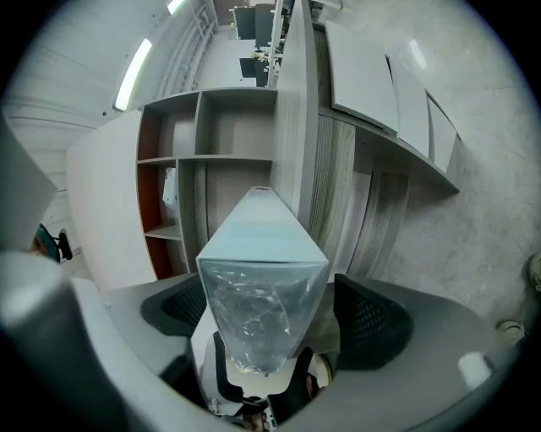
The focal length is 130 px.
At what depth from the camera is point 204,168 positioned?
498mm

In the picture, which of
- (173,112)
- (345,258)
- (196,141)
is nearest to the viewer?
(196,141)

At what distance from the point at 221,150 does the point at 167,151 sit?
10.92 inches

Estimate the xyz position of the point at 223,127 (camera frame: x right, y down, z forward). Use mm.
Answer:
(-199, -371, 468)

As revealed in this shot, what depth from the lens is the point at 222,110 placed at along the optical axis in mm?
443

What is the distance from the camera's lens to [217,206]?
553 mm

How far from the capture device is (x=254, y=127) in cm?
47.9

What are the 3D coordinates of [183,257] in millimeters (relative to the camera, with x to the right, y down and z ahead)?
(-484, 240, 612)

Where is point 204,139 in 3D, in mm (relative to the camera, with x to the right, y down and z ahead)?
(-251, -290, 422)

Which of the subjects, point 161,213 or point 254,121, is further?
point 161,213

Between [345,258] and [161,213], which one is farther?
[345,258]

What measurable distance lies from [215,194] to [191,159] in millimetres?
188

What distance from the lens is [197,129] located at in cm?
35.6

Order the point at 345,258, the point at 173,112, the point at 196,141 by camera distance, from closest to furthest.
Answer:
the point at 196,141 < the point at 173,112 < the point at 345,258

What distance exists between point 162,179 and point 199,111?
14.33 inches

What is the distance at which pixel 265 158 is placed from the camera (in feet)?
1.30

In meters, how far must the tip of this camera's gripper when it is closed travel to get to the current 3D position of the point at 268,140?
0.54

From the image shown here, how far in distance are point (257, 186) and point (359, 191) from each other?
501 mm

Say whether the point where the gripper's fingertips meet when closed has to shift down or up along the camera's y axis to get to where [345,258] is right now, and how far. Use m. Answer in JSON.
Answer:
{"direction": "down", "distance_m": 0.208}

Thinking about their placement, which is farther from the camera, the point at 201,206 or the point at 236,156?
the point at 201,206

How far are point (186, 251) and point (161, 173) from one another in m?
0.39

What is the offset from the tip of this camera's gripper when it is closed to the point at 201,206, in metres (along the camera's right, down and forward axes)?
(-0.304, -0.091, 0.434)

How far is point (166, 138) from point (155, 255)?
0.57m

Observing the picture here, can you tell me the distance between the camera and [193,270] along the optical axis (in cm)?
52.1

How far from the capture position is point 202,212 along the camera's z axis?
1.797 ft

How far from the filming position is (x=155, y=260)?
1.597 feet
